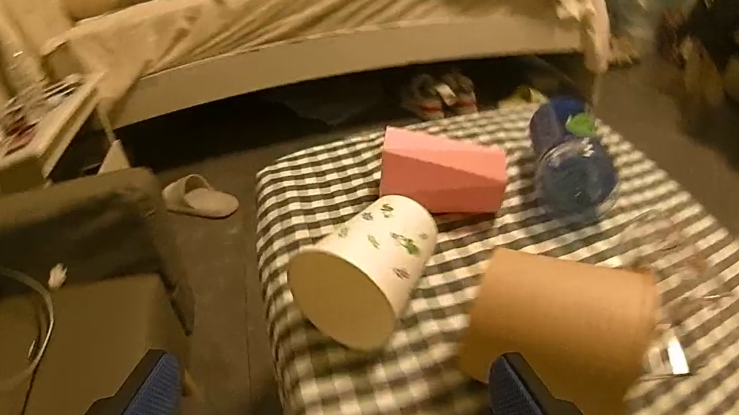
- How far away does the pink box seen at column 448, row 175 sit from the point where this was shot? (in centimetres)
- 31.3 centimetres
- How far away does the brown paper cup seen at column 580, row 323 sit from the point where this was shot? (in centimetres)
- 16.7 centimetres
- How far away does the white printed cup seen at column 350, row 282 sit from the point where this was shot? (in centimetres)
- 22.9 centimetres
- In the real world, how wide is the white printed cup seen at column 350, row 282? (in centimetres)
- 5.9 centimetres
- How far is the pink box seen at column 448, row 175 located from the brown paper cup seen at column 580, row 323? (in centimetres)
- 17.0 centimetres
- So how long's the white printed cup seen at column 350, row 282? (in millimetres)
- 97 millimetres
